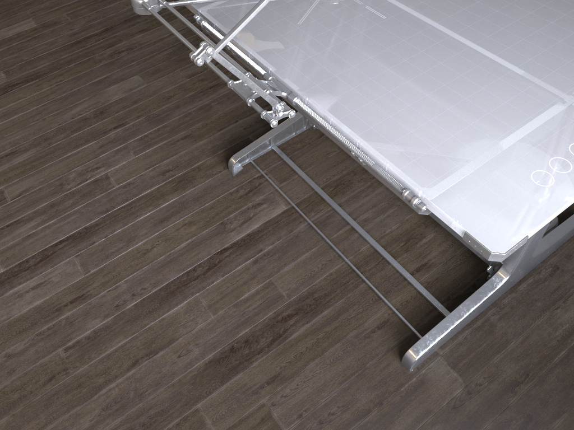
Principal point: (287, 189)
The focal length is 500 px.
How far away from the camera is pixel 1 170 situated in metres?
2.22

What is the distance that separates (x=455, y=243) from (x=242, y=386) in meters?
0.89

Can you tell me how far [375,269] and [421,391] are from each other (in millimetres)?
426

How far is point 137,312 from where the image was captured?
1.72m

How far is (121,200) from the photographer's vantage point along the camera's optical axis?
205 centimetres

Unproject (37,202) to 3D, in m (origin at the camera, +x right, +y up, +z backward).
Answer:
(-1.04, -0.06, -2.08)

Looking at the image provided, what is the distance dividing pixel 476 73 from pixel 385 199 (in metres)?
0.83

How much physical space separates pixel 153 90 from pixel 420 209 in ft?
6.19

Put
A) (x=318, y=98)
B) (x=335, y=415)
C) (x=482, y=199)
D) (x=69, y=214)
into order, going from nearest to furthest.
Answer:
(x=482, y=199) → (x=318, y=98) → (x=335, y=415) → (x=69, y=214)

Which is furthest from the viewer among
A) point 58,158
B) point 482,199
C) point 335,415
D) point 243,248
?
point 58,158

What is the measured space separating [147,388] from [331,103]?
41.7 inches

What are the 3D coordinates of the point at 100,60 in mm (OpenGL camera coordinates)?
(-1016, 699, -2699)

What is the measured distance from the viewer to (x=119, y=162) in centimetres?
219

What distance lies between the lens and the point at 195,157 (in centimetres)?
217

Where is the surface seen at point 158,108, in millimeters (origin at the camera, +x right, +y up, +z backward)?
(-623, 392, -2404)

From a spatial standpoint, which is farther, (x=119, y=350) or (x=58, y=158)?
(x=58, y=158)

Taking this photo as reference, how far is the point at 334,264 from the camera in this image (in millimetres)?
1771

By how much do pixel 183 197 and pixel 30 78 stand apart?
129 centimetres

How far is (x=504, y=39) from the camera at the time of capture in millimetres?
1259

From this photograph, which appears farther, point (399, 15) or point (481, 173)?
point (399, 15)

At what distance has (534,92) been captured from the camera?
1.12 meters

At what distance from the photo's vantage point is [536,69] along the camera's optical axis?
1.17 m

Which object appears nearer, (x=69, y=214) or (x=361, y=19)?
(x=361, y=19)
